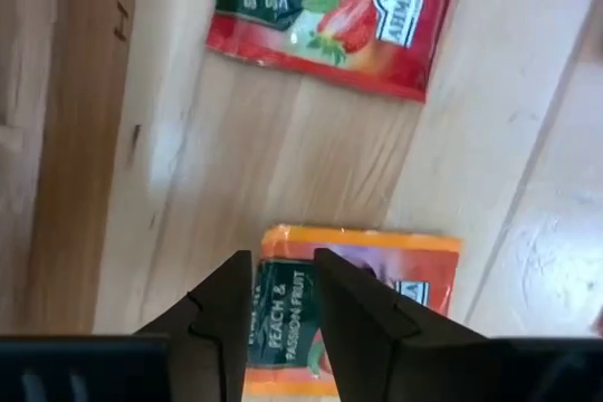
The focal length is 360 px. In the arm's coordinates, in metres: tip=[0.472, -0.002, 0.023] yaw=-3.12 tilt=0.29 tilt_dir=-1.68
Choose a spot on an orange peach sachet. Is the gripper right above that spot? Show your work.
Orange peach sachet: pixel (286, 315)
Spot straight below the gripper: (279, 254)
Offset right in the image ≈ 0.004 m
Offset up in the image ≈ -0.023 m
Image right, in the arm's axes = (cos(yaw), sin(yaw)) = (cos(-3.12), sin(-3.12)) = (-1.000, -0.022)
Image up, in the arm's axes = (-sin(yaw), cos(yaw)) = (0.022, -1.000)
Move = offset right × image right + offset up × image up = 0.004 × (-1.000, -0.022) + (-0.023) × (0.022, -1.000) = (-0.005, 0.023) m
New position = tip + move = (0.472, -0.002) + (-0.005, 0.023) = (0.467, 0.021) m
Length of the move = √((-0.005)² + 0.023²) = 0.024 m
Lined up (within 0.02 m)? 0.024 ≥ 0.02, so no
